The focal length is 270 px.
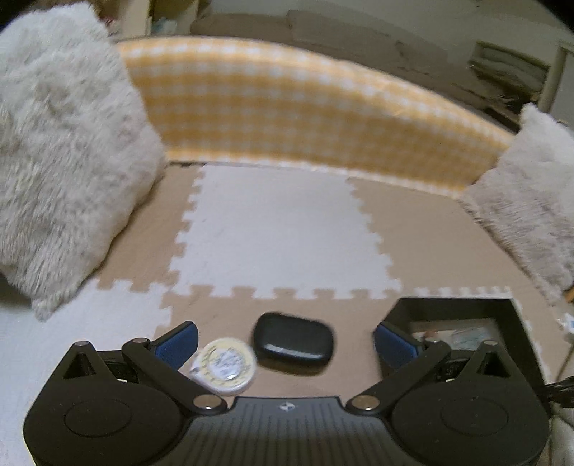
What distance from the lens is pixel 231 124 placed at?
16.80 inches

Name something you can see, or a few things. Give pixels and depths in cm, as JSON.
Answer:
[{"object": "yellow gingham cushion", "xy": [304, 118], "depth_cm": 42.0}]

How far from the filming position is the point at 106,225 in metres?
0.268

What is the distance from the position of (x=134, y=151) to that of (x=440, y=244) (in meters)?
0.519

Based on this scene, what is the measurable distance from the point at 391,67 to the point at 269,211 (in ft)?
4.804

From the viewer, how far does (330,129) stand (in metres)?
0.439

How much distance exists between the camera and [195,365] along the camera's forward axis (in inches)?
8.51

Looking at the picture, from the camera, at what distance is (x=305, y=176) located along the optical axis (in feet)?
1.645

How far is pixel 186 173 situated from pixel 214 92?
159 mm

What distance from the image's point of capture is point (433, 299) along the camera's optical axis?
244mm

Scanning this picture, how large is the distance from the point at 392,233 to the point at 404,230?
33 mm

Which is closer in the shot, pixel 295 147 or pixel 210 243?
pixel 210 243

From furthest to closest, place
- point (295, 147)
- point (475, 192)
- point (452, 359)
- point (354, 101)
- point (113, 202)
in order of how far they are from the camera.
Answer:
1. point (475, 192)
2. point (295, 147)
3. point (354, 101)
4. point (113, 202)
5. point (452, 359)

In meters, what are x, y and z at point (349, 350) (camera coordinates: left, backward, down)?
(-0.067, -0.268, 0.094)

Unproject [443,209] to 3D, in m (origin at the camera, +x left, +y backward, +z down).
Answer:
(-0.361, -0.530, -0.120)

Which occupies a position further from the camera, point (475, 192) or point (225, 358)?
point (475, 192)

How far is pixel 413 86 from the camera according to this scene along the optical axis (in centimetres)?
39.3

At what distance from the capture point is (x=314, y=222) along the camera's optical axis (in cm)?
40.6
